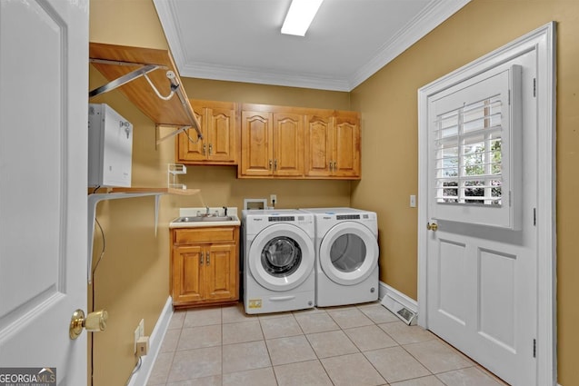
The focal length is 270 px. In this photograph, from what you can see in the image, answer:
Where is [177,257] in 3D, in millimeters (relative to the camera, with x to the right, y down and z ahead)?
(-1065, 614, 2574)

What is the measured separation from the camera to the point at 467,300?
1892 mm

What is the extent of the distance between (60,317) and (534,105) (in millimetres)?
2162

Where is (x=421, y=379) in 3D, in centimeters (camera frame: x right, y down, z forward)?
(82, 115, 168)

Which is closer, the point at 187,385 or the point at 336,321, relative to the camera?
the point at 187,385

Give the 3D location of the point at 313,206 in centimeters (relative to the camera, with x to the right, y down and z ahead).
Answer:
(31, 18, 357)

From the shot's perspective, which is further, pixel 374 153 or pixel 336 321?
pixel 374 153

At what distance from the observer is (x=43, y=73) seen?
1.58 ft

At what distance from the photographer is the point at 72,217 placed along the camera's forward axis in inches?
22.8

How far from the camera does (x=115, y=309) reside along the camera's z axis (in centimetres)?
124

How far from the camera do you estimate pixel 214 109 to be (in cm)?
294

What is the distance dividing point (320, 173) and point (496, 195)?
1.82 m

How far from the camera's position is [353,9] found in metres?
2.19

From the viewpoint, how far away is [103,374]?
1106mm

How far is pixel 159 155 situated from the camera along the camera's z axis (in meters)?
2.20

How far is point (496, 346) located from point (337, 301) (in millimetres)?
1314

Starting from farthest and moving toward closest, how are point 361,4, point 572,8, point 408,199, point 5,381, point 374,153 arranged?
1. point 374,153
2. point 408,199
3. point 361,4
4. point 572,8
5. point 5,381

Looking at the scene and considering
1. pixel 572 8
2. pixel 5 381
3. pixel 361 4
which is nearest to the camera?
pixel 5 381

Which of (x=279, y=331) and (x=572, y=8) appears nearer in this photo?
(x=572, y=8)

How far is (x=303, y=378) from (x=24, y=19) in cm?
198

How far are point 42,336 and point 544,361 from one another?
2.12 metres

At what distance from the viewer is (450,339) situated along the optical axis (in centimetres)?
203

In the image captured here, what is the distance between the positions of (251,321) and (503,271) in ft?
6.41
